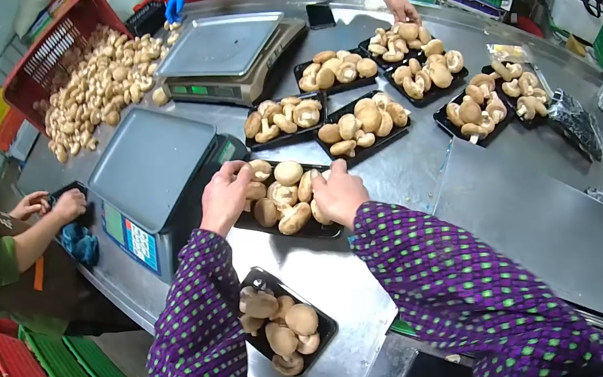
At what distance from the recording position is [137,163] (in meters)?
0.590

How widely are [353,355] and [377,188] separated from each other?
32.5 cm

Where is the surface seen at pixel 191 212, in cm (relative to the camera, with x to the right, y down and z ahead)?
(-22.4, 4.5, 57.7)

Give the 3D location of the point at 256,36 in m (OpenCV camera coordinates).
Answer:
(-0.123, -0.399, 0.706)

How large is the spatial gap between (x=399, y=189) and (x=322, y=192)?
0.762 ft

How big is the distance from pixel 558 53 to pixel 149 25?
5.495ft

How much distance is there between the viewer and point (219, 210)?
406mm

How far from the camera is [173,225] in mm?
533

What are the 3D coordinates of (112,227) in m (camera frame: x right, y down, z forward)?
(-0.467, 0.084, 0.624)

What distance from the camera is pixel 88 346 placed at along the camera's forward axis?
4.077 feet

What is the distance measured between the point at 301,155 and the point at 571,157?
2.234 feet

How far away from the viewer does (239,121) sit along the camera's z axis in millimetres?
792

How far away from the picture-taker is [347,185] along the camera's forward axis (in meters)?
0.398

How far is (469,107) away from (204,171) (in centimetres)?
56.4

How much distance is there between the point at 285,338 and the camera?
43.1cm

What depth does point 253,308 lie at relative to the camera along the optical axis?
0.465m

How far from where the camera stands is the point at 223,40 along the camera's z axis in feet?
2.419
